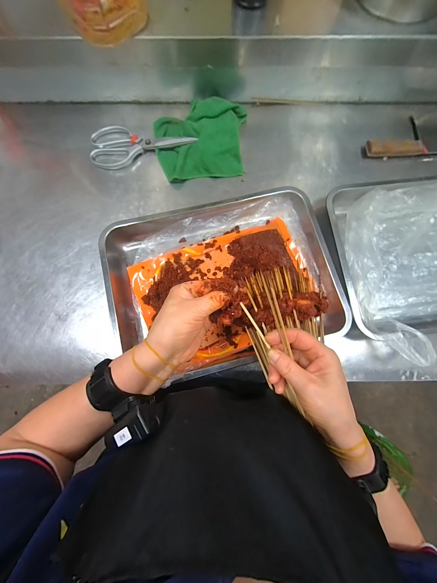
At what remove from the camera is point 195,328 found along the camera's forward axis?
0.236m

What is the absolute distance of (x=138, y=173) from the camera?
1.553ft

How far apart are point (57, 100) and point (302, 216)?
23.73 inches

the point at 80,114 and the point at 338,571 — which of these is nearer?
the point at 338,571

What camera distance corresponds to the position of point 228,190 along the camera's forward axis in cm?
47.1

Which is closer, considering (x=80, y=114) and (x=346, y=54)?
(x=346, y=54)

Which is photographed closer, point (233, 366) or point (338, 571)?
point (338, 571)

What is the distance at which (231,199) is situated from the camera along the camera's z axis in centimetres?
42.0

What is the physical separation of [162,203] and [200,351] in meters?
0.306

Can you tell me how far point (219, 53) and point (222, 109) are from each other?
92mm

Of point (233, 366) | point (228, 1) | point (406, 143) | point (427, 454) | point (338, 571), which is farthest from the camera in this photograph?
point (427, 454)

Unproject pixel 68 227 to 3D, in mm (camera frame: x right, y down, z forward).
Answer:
(-300, -128, 450)

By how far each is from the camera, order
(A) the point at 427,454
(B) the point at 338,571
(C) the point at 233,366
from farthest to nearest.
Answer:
(A) the point at 427,454
(C) the point at 233,366
(B) the point at 338,571

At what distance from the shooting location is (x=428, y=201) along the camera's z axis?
43.0cm

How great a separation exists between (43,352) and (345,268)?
558 millimetres

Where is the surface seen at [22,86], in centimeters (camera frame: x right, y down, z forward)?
(-41.7, -43.5, 47.7)

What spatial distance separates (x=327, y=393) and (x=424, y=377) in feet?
1.021

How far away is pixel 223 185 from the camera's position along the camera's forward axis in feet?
1.560

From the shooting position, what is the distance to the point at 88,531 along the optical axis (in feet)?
0.480

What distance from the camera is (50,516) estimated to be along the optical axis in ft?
0.500

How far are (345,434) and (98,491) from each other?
0.226m

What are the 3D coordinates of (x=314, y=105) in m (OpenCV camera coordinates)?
(0.221, -0.429, 0.517)

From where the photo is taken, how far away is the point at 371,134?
48.6 cm
